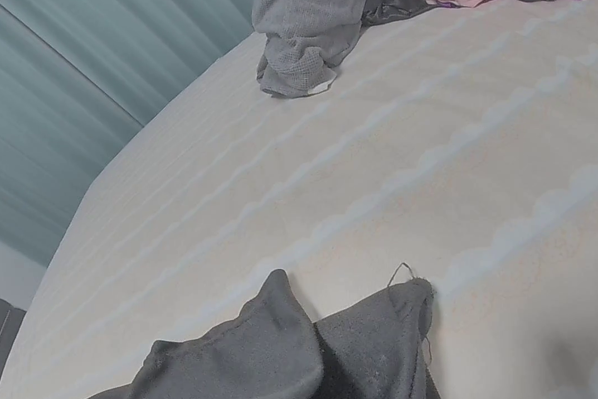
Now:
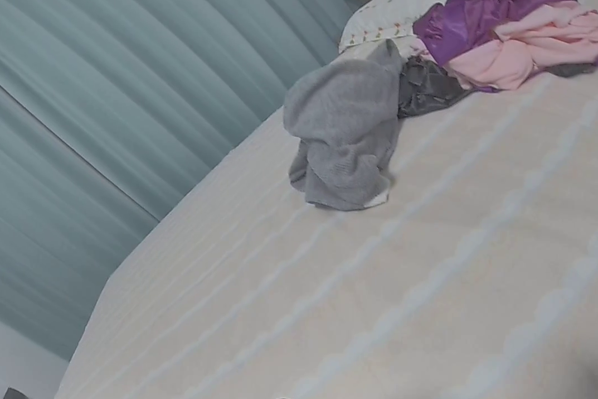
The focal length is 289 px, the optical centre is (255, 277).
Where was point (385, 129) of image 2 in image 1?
[345, 32]
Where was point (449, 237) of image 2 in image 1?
[365, 111]
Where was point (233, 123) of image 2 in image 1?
[226, 33]
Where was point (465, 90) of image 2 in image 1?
[429, 5]
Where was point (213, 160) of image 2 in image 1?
[201, 68]
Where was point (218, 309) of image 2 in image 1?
[177, 186]
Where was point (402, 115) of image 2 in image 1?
[366, 22]
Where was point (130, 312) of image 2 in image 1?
[107, 205]
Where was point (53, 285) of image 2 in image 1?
[37, 193]
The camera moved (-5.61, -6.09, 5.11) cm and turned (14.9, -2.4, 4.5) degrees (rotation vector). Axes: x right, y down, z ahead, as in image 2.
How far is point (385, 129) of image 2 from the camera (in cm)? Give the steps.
Same point in image 1: (345, 32)
Lens distortion: too large to triangulate
Depth by eye ≈ 32.7 cm
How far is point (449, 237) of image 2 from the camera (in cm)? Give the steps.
Same point in image 1: (365, 111)
Lens distortion: too large to triangulate
Depth by eye ≈ 20.4 cm
